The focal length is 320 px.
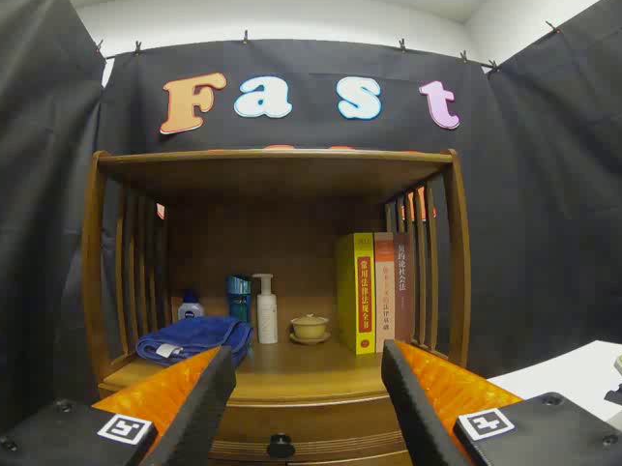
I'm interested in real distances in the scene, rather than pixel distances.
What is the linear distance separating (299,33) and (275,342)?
1.965m

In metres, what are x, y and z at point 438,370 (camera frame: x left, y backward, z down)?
(-0.052, -0.110, 0.065)

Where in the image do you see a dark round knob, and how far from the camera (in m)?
(281,446), 0.356 m

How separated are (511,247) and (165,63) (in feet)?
6.953

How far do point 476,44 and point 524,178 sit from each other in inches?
57.75

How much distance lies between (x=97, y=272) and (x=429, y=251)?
59.2 cm

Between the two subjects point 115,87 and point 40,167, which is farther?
point 115,87

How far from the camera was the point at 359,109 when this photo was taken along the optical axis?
1372mm

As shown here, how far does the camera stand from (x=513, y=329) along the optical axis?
121.8cm

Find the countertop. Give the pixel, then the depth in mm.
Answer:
[301,376], 502 mm

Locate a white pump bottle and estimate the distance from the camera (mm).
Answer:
(266, 310), 731 mm

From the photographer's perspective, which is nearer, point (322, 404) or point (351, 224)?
point (322, 404)

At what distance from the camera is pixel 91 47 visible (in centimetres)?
118.3

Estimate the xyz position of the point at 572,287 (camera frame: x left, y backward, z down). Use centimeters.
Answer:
(-119.1, -106.0, 29.8)

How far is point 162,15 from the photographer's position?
1.559 m

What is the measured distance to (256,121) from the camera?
134.7 centimetres

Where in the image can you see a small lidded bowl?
(310, 328)

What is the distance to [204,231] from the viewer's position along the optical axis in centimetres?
80.1

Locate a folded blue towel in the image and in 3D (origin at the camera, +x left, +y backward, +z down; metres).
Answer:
[194, 339], at (0.215, -0.533, 0.230)

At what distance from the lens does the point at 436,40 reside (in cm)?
176.9

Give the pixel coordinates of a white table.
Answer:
(601, 381)

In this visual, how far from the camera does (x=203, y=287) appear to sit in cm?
77.5

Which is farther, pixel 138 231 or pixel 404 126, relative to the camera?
pixel 404 126
